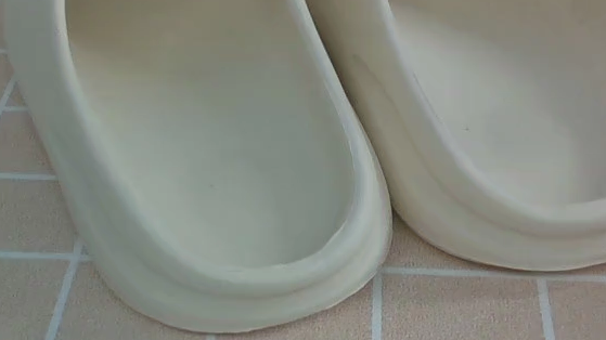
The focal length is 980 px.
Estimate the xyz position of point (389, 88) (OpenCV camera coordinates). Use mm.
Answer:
(28, -26, 325)

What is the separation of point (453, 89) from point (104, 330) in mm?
150

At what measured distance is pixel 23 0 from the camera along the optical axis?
1.188 ft

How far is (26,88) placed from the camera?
355 millimetres

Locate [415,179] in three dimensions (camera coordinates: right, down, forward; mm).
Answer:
(35, 3, 316)

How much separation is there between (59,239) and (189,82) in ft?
0.254

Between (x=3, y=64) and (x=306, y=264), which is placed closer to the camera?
(x=306, y=264)

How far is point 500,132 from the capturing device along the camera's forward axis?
1.121ft

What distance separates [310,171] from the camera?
32.0 cm

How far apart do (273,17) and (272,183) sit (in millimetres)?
66

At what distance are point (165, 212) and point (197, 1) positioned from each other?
4.48 inches

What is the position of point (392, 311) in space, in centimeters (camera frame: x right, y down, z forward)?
(2.8, 4.4, 30.9)

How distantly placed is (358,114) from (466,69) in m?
0.053

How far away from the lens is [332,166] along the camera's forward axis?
31.5 cm

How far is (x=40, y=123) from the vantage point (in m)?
0.343

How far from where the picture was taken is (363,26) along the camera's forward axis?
34.1 centimetres

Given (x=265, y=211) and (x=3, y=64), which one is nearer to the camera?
(x=265, y=211)

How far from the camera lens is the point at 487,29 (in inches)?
15.10

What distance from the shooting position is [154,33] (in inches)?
15.34

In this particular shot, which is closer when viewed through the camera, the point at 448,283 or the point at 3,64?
the point at 448,283

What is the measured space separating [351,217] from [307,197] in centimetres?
2.0
